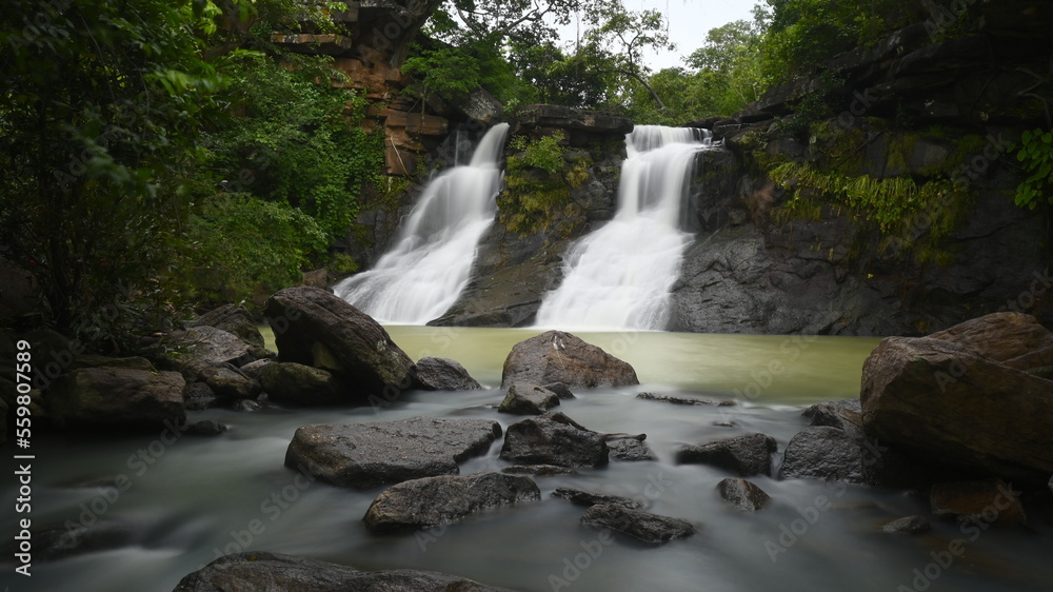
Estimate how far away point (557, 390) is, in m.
6.578
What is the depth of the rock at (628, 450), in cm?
467.2
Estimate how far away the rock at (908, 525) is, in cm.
341.0
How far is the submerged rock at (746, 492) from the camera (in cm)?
386.1
